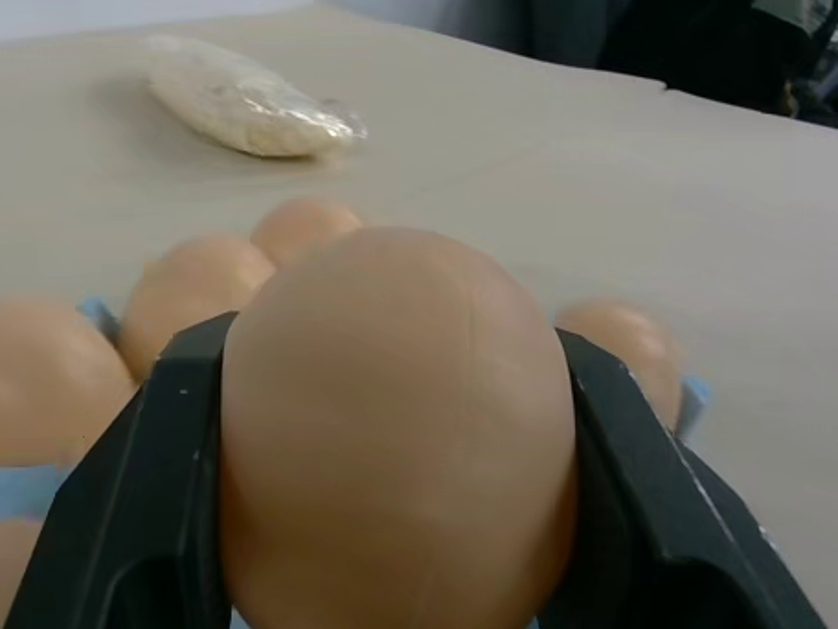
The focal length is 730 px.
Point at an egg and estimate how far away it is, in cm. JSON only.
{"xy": [399, 482], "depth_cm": 6.2}
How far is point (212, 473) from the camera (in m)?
0.07
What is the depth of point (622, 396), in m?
0.07
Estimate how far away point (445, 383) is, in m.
0.06
